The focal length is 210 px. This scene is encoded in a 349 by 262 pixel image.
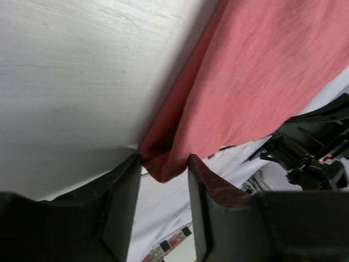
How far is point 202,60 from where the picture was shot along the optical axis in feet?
0.339

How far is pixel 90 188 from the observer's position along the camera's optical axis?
0.275ft

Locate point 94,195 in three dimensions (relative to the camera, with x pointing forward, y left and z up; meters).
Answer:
(0.074, 0.026, -0.022)

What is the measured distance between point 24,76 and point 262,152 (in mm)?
494

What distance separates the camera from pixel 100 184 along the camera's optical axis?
8.9 centimetres

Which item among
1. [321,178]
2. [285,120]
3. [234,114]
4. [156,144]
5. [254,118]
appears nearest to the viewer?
[156,144]

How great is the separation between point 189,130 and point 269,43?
7.3 cm

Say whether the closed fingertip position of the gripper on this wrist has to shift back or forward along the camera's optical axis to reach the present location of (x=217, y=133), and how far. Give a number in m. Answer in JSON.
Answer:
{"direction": "forward", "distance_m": 0.029}

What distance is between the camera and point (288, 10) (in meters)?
0.116

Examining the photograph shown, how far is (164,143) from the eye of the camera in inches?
5.47

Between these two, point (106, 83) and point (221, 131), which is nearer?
point (106, 83)

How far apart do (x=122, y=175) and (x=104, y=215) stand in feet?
0.096

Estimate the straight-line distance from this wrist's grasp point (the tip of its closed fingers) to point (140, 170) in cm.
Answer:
1.9

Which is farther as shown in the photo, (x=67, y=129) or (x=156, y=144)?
(x=156, y=144)

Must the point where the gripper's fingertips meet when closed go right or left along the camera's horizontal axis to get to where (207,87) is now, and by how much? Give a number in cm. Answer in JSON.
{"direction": "right", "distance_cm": 2.5}

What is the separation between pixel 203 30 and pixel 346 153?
0.339m

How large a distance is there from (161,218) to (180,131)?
311 millimetres

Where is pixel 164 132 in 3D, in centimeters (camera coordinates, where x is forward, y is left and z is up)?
(13.2, 0.3, 0.0)

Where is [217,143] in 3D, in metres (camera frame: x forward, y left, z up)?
(0.192, -0.042, -0.009)

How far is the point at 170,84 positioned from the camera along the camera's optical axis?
112mm

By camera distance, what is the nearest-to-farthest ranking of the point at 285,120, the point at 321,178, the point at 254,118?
the point at 254,118, the point at 285,120, the point at 321,178

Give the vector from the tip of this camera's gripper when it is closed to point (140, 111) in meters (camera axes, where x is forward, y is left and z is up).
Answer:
(-0.036, 0.010, 0.028)

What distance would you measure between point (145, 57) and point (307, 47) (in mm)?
141

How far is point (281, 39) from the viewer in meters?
0.134

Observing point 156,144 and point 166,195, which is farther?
point 166,195

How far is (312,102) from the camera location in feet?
1.356

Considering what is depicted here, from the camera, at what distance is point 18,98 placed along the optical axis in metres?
0.070
